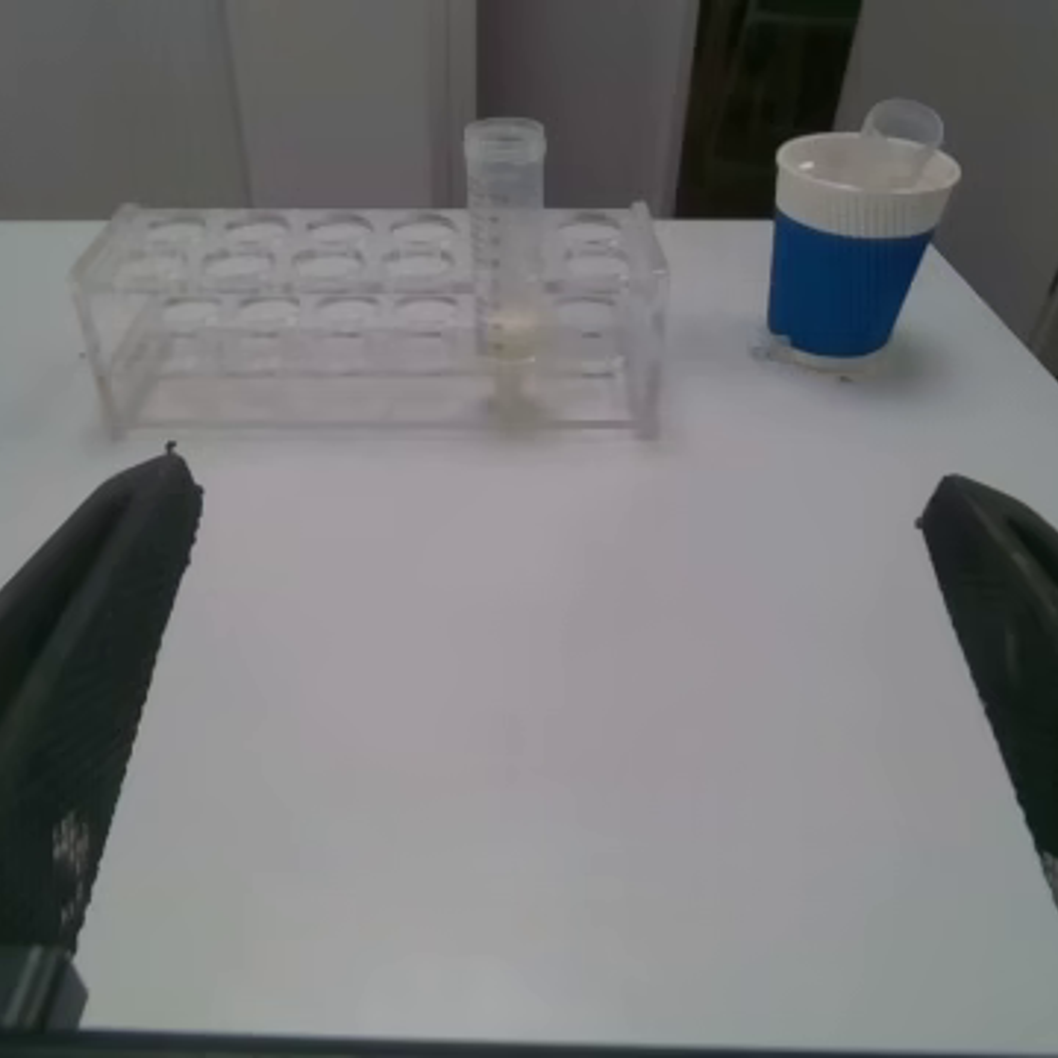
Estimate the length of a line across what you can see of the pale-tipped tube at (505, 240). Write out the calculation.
True size ≈ 12.1 cm
Opposite edges: (505, 119), (505, 421)
Size in pixels = 421 − 119 = 302 px
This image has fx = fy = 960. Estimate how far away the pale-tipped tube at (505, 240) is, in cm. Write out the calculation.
Distance = focal length × true size ÷ size in pixels = 960 × 12.1 ÷ 302 = 38.5 cm
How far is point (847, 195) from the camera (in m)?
0.398
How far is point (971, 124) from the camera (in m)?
1.423
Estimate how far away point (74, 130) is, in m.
1.322
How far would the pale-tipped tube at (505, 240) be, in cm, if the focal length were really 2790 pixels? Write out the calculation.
Distance = focal length × true size ÷ size in pixels = 2790 × 12.1 ÷ 302 = 111.8 cm
